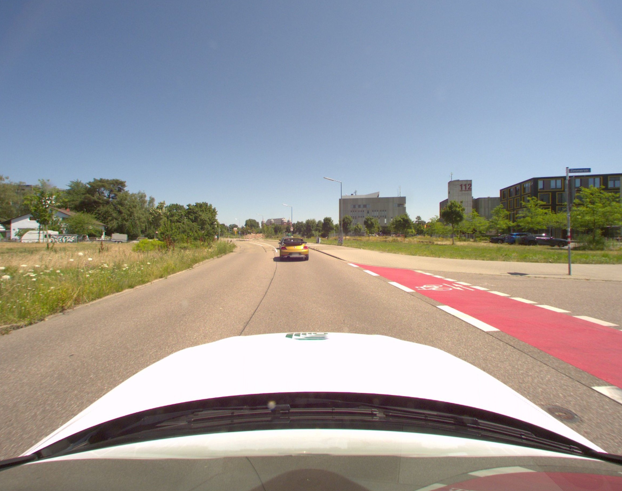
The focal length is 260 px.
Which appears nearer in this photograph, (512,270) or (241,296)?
(241,296)

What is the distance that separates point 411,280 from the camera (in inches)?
348

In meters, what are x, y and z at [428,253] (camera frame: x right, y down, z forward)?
(8.59, 0.55, 19.54)

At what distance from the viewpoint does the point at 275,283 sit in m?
8.65

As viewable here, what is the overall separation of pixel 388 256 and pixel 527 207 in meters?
27.0

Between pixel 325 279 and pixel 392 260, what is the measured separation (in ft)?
23.0

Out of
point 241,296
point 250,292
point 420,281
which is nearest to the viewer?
point 241,296

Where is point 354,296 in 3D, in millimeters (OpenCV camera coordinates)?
(1100, 1269, 6716)

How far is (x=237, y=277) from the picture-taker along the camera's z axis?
1012 centimetres

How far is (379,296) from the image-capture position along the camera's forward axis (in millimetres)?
6796

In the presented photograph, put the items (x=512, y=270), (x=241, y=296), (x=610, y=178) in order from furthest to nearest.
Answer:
(x=610, y=178) > (x=512, y=270) > (x=241, y=296)

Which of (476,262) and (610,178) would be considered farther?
(610,178)

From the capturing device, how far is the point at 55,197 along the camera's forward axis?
20.6m

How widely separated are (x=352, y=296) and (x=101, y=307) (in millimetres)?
6018

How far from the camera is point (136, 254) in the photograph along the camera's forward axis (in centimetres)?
1416

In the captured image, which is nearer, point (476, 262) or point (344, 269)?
point (344, 269)

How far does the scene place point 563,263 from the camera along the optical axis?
12730 mm

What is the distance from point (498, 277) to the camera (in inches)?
359

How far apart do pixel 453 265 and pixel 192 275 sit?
11.6 m

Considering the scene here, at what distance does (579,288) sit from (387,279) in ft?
16.3

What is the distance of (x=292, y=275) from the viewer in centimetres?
1036

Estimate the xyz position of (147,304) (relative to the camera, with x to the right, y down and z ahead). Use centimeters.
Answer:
(-386, 138, 608)

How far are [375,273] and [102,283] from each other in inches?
360
